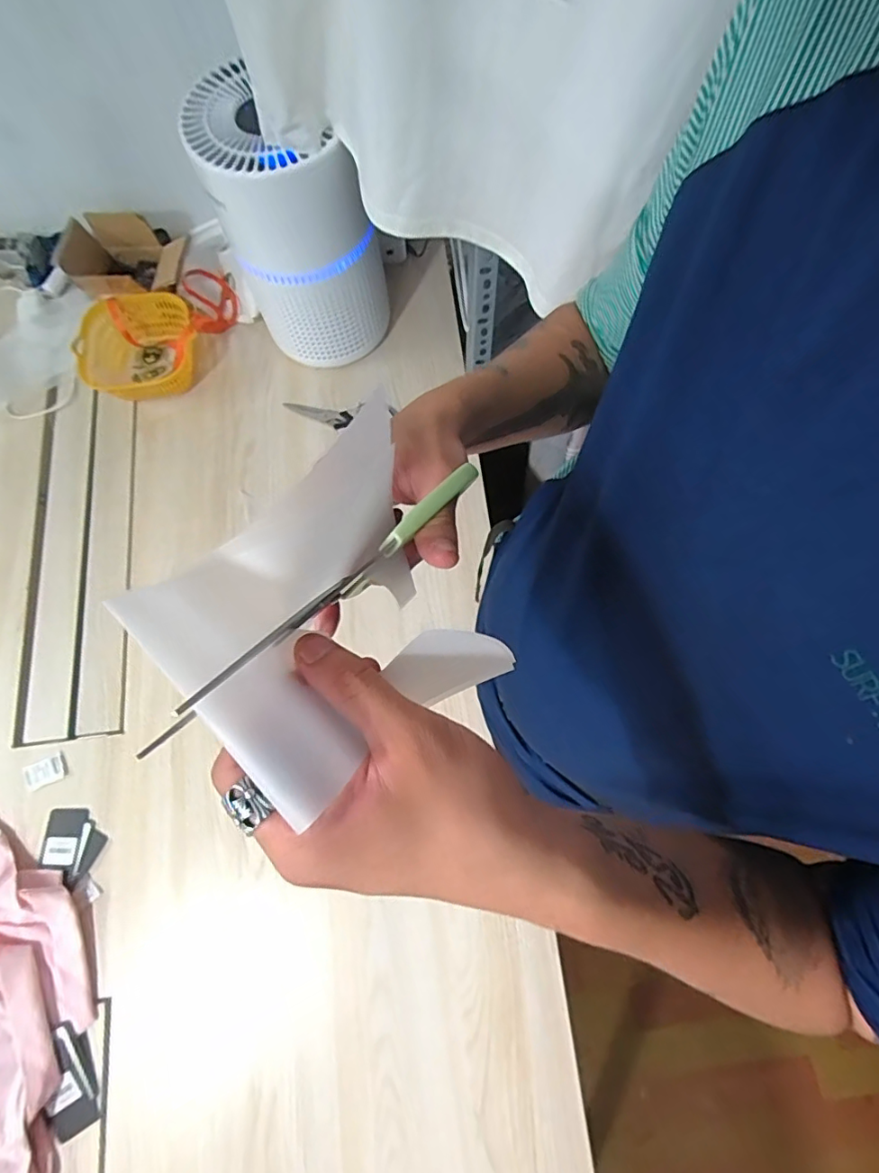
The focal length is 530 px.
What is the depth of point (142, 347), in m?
0.791
